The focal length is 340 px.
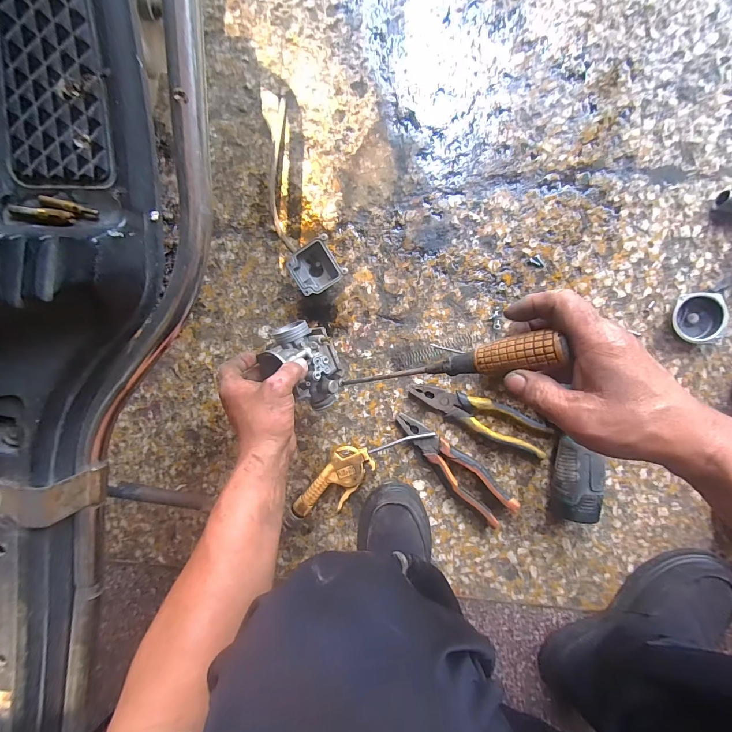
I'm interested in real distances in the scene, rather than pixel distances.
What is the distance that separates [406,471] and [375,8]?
2.083 feet

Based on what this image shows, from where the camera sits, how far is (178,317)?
264 millimetres

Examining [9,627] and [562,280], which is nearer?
[9,627]

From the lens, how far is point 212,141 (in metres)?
0.498

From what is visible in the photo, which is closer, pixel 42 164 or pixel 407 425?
pixel 42 164

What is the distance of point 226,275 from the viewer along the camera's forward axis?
20.01 inches

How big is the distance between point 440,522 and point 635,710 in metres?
0.252

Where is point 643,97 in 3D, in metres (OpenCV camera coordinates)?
(0.347, -0.335, 0.430)

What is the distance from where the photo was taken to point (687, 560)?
421 millimetres

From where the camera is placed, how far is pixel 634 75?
43.0 centimetres

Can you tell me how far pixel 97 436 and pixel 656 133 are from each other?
70.0cm

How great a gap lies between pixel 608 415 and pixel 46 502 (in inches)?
15.62

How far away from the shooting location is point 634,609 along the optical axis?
1.384 ft

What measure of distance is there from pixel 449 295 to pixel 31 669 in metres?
0.569

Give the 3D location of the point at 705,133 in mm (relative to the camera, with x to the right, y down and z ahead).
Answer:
(418, -287, 424)

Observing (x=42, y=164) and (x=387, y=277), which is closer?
(x=42, y=164)

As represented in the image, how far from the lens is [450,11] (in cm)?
45.7

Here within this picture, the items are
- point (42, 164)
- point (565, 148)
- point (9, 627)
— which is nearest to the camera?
point (42, 164)

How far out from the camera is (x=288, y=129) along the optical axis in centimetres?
48.8

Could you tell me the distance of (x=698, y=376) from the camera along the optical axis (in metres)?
0.437

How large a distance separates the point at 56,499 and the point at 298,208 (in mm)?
425

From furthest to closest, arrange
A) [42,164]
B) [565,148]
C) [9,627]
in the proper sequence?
[565,148]
[9,627]
[42,164]

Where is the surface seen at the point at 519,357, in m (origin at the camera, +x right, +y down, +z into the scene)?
(0.113, -0.007, 0.254)
